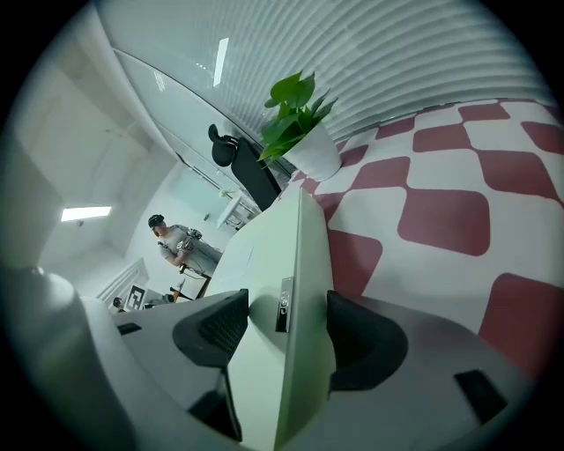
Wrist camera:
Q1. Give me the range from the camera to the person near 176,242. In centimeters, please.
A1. Its depth is about 122.8 centimeters.

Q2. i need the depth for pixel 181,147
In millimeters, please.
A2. About 1575 millimeters from the camera.

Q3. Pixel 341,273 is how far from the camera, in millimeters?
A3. Pixel 341,273 sits about 129 millimeters away.

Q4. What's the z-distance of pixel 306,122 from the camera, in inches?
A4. It's about 7.8 inches away.

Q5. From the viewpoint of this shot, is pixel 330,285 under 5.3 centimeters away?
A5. Nope.

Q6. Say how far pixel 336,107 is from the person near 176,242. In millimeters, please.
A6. ~1699 millimeters

